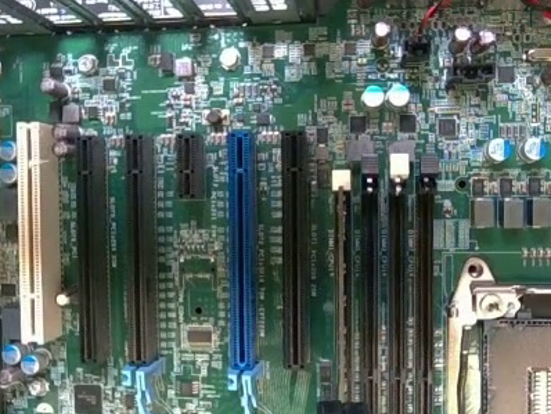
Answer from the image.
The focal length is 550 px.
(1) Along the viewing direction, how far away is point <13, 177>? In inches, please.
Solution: Looks like 8.7 inches.
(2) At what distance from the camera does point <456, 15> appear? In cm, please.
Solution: Looks like 20.3 centimeters.
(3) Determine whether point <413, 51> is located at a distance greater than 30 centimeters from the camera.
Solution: nope
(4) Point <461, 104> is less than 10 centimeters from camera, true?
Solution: nope
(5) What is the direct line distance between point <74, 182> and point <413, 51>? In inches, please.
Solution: approx 5.6 inches
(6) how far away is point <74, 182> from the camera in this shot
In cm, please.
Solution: 22.6 centimeters.
